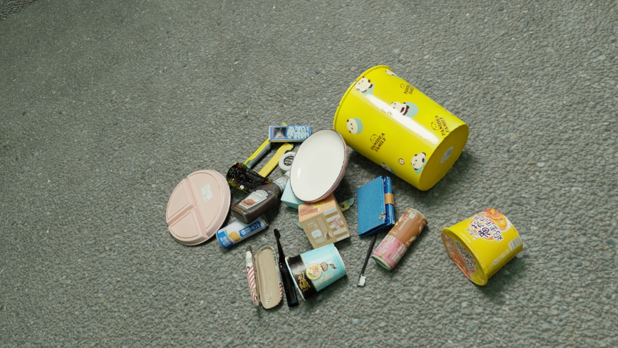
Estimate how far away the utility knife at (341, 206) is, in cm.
115.0
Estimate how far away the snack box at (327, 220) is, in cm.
108.1
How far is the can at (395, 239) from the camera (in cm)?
102.3
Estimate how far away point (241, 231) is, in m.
1.159
